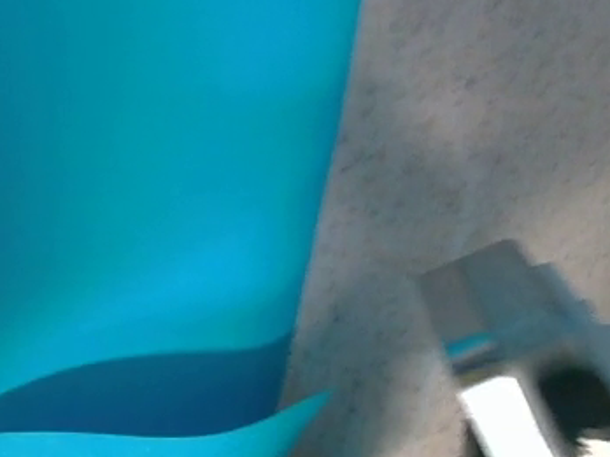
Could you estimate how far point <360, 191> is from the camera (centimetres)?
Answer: The depth is 18.2 centimetres.
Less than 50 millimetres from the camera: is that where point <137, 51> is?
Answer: no
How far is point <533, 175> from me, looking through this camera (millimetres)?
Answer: I'd estimate 283 millimetres.
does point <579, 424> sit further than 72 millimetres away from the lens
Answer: yes
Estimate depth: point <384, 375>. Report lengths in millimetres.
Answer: Maybe 220 millimetres.
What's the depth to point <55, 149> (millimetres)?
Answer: Somewhere near 108 millimetres.
